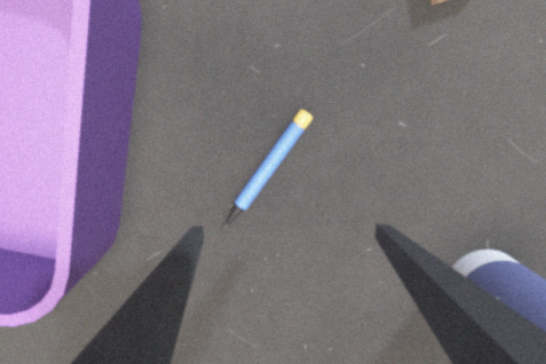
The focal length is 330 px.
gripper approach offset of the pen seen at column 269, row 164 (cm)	10.4
